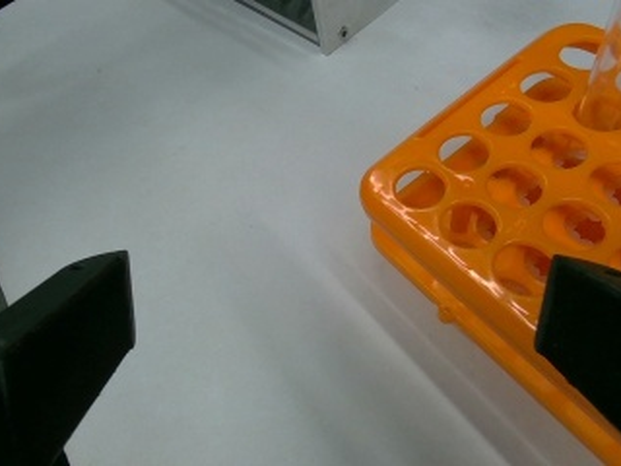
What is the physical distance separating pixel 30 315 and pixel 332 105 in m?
0.219

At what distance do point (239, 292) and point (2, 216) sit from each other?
0.184 m

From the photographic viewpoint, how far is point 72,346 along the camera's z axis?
6.9 centimetres

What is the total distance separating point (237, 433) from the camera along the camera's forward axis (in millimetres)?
172

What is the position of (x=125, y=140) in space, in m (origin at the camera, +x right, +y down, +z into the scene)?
(-0.126, -0.062, 0.279)

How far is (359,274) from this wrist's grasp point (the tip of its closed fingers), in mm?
87

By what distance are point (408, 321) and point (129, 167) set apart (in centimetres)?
19.6

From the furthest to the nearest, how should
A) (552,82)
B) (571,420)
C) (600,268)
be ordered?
(552,82) → (571,420) → (600,268)

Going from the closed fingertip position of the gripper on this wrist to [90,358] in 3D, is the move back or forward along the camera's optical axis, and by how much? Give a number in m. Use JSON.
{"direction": "back", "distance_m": 0.039}

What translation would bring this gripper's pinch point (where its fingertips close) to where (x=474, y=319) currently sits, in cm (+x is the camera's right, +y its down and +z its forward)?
(5.4, 2.4, 3.9)

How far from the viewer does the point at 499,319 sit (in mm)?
131

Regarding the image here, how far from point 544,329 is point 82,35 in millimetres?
417

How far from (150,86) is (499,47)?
0.769 ft

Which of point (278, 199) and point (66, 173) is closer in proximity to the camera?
point (278, 199)

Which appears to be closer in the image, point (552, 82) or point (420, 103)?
point (552, 82)

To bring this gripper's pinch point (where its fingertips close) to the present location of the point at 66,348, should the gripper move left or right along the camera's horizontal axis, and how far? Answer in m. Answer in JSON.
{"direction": "left", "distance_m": 0.043}

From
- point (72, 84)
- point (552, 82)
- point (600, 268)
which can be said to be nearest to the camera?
point (600, 268)

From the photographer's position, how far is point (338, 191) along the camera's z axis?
0.732 ft

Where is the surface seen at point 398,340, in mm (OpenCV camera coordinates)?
(37, 45, 178)

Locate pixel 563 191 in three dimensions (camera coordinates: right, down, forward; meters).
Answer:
(0.084, -0.014, 0.144)

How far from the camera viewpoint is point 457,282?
0.458ft

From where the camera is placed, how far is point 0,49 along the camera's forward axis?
1.243 ft

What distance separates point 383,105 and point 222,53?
0.134m

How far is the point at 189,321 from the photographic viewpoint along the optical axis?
7.96 inches

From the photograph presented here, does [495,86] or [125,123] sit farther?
[125,123]

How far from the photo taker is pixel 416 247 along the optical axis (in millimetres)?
149

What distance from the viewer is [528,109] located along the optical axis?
16.4 cm
